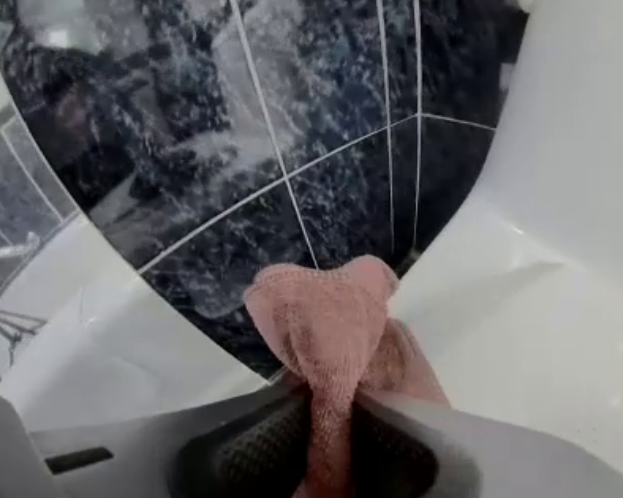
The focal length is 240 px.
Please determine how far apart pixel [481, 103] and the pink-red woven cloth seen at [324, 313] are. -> 464 mm
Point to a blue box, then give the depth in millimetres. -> not in this picture
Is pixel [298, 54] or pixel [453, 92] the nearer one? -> pixel [298, 54]
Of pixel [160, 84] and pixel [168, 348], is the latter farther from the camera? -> yes
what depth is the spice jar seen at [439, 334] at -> not visible
